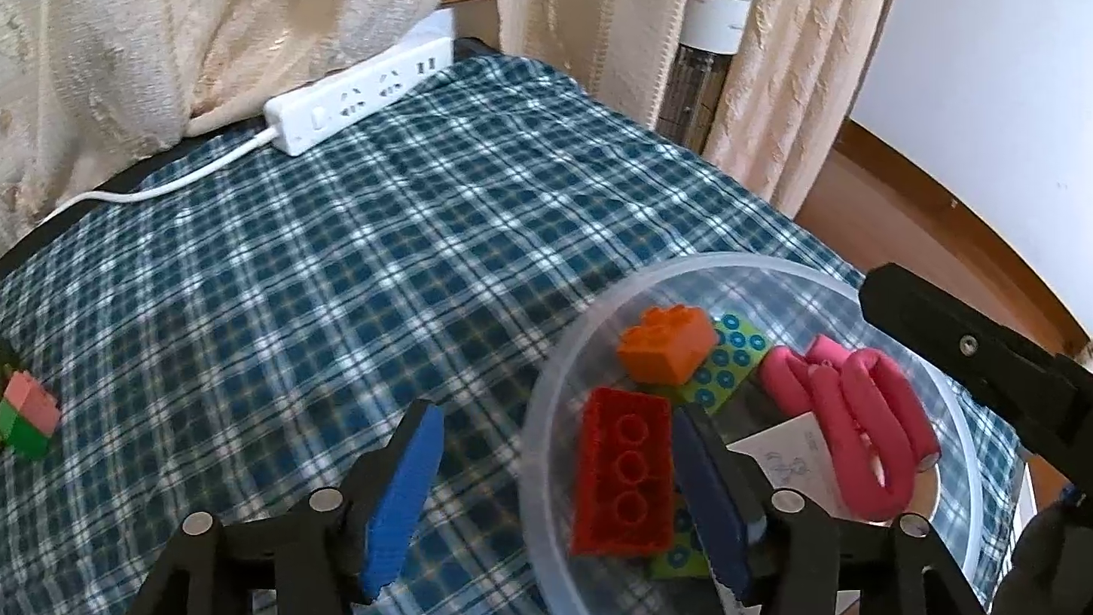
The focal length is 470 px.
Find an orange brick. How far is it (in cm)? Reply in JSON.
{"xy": [666, 346], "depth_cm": 18.6}
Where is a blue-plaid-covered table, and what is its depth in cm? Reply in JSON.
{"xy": [289, 289], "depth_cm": 22.9}
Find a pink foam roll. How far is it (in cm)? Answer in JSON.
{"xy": [865, 429], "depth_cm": 15.2}
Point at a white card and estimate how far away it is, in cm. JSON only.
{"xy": [794, 451], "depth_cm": 15.4}
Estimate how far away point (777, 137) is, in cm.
109.7
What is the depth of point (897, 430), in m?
0.143
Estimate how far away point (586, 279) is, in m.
0.252
